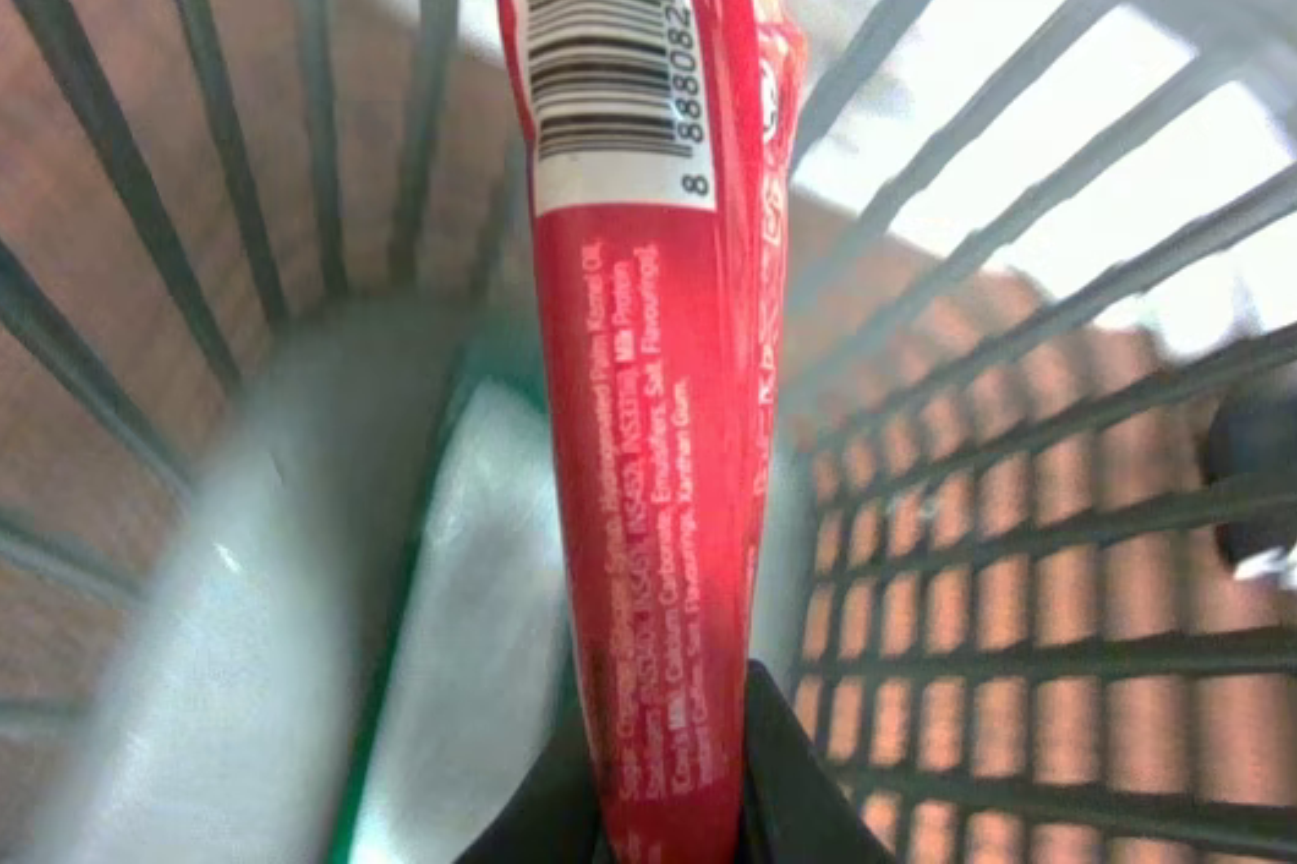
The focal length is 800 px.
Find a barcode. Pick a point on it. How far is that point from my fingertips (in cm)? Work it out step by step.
Where the fingertips would meet: at (659, 705), depth ≈ 9.5 cm
Barcode: at (608, 33), depth ≈ 5.9 cm
Forward = object depth − fingertip depth = 5.9 − 9.5 = -3.6 cm
Right of the fingertips ≈ -0.3 cm
Down from the fingertips ≈ -6.3 cm
Straight-line distance = √(forward² + right² + down²) = √((-3.6)² + (-0.3)² + (-6.3)²) = 7.3 cm
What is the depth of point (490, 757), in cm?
27.4
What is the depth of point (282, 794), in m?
0.245
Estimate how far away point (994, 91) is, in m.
0.193
